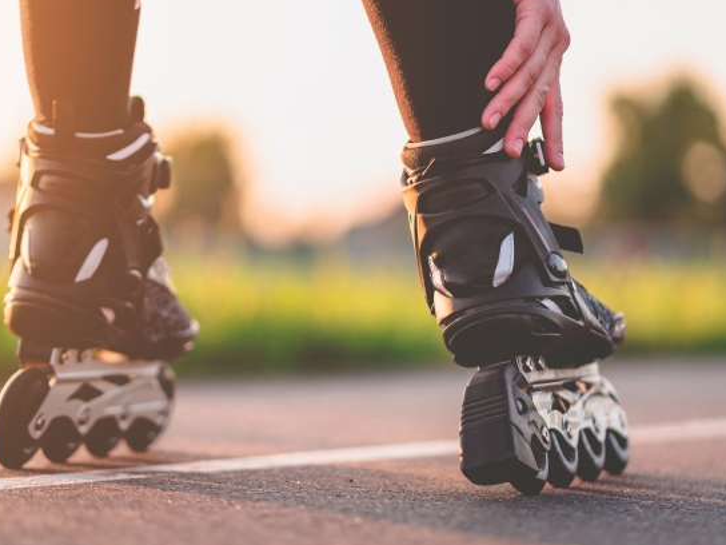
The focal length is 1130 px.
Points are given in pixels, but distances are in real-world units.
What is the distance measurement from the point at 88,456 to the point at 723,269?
38.4 feet

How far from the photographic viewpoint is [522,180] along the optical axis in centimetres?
176

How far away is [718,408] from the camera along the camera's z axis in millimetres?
3914

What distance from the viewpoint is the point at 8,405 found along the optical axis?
6.05ft

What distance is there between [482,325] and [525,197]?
21 centimetres

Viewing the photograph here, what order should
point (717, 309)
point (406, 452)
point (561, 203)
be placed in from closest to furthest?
point (406, 452)
point (717, 309)
point (561, 203)

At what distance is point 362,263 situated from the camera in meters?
10.3

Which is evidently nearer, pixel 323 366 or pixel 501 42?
pixel 501 42

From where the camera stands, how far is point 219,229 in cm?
961

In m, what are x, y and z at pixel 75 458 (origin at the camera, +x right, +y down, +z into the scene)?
(-0.53, 0.34, 2.11)

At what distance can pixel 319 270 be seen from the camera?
31.4 feet

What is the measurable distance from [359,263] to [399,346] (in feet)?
7.93

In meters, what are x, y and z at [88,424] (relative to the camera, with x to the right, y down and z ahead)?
(-0.49, 0.27, 2.01)

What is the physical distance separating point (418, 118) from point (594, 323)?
45 centimetres

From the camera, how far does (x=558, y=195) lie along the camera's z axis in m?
53.9

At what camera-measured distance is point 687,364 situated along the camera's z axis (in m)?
7.79

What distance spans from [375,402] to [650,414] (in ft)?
3.52

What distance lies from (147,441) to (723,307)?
974cm

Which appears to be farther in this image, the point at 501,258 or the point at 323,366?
the point at 323,366

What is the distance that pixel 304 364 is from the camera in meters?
7.34

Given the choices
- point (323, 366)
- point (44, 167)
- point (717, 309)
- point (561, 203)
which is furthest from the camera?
point (561, 203)

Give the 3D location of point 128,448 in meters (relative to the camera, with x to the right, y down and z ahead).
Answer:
(-0.47, 0.35, 2.28)

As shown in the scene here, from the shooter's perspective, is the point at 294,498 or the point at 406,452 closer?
the point at 294,498
